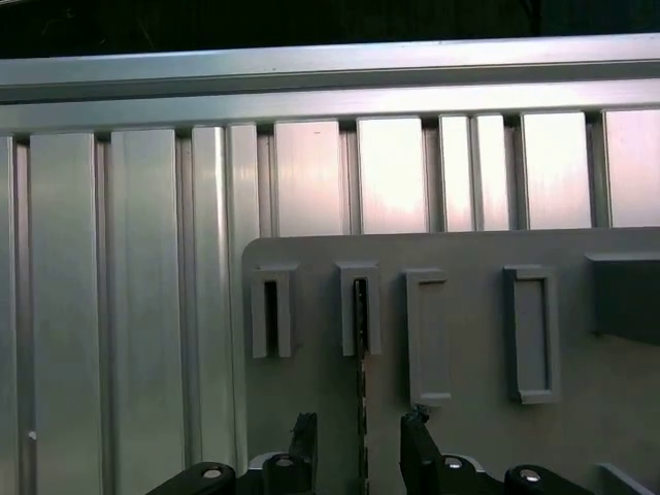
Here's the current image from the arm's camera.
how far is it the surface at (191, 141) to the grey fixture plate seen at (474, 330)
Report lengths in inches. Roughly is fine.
approx. 6 inches
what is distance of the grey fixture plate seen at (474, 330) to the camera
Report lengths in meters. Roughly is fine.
approx. 0.19 meters
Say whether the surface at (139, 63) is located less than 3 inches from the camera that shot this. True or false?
false
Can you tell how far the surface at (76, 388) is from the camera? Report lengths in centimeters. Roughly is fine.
approx. 19 centimeters
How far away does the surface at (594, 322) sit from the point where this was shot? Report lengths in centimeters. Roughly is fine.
approx. 19 centimeters
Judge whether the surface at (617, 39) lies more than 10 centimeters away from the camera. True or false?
true
